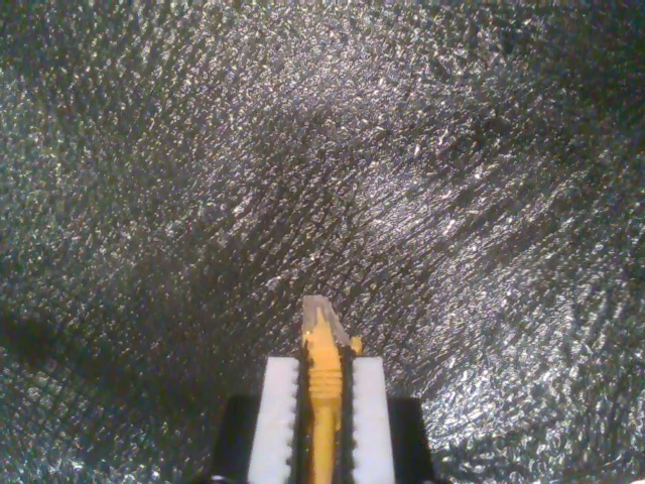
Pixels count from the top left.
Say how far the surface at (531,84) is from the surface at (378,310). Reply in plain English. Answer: Going straight from the surface at (531,84) to the surface at (378,310) covers 0.145 metres.
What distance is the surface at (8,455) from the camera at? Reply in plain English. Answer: Relative to the camera, the surface at (8,455) sits at a depth of 0.335 metres.
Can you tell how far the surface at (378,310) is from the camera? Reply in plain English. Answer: The surface at (378,310) is at a depth of 0.331 metres.
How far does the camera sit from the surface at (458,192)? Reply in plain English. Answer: The range from the camera to the surface at (458,192) is 0.329 metres.
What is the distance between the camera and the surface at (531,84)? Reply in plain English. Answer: The surface at (531,84) sits 0.326 metres from the camera.
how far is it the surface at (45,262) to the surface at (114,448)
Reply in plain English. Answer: The surface at (114,448) lies at a distance from the surface at (45,262) of about 0.107 metres.
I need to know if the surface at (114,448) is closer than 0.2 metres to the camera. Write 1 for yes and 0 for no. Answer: 0
